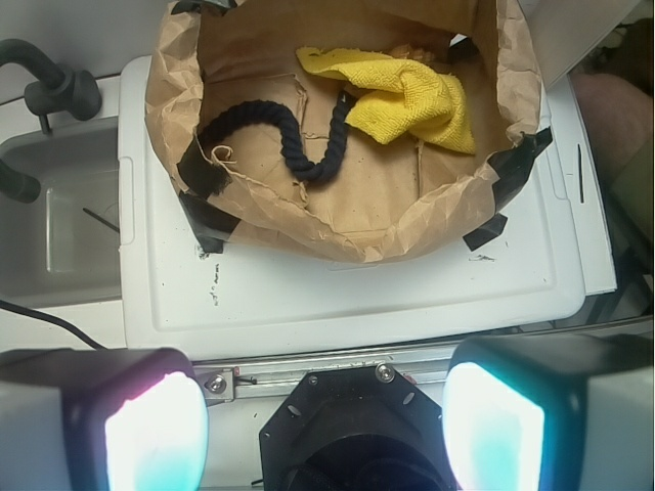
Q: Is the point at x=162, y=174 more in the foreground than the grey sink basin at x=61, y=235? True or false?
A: true
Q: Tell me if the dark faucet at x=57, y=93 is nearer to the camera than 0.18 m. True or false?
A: false
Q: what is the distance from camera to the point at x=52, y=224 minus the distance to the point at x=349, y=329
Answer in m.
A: 0.107 m farther.
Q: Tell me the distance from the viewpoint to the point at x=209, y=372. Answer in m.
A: I'd say 0.292 m.
